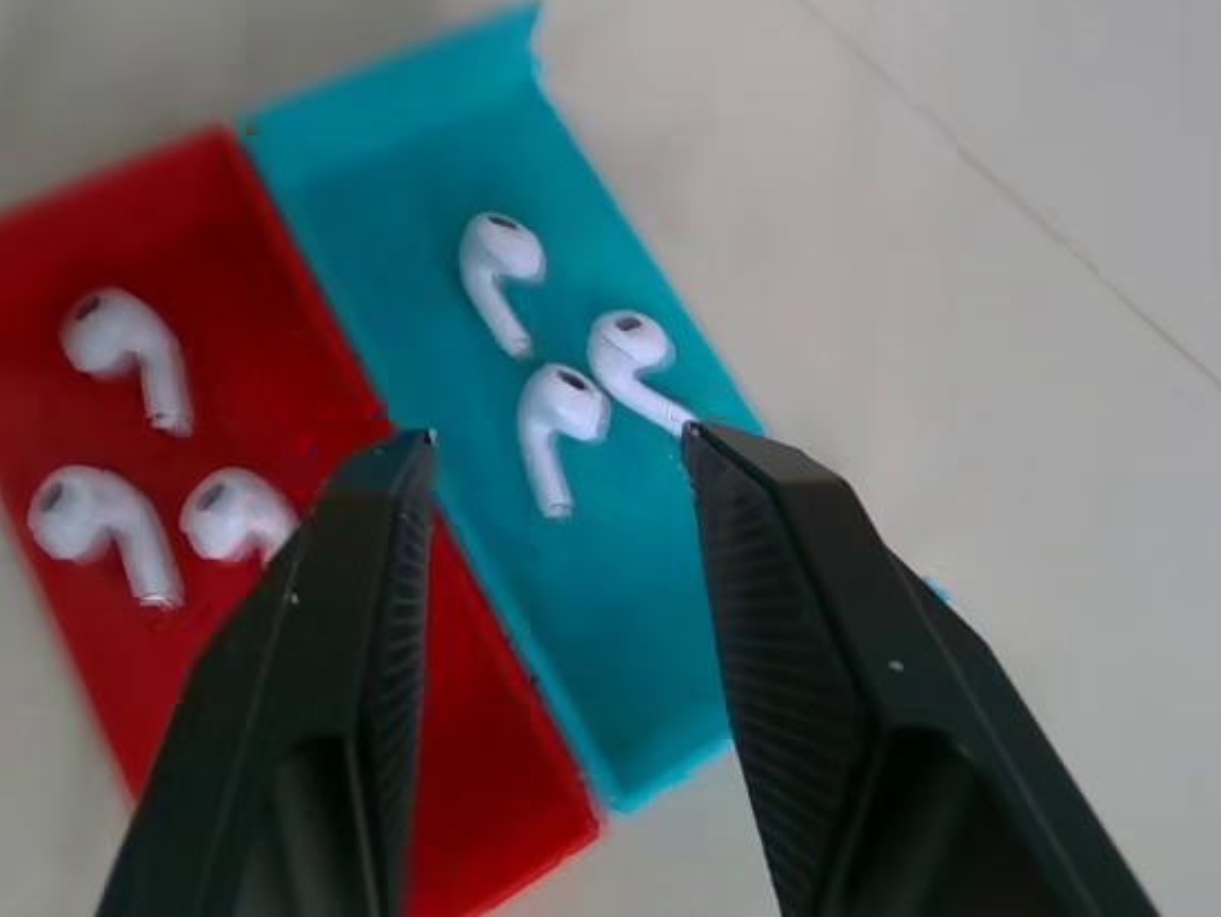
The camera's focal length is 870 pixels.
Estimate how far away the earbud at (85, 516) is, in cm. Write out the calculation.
Physical size: about 3.1 cm
Edge pixels: (36, 491), (174, 562)
Size in pixels = sqrt((174 - 36)^2 + (562 - 491)^2) = 155 px
Distance = focal length * physical size / size in pixels = 870 * 3.1 / 155 = 17.4 cm
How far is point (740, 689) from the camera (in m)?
0.08
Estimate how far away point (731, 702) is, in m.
0.08
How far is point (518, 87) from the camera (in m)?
0.22
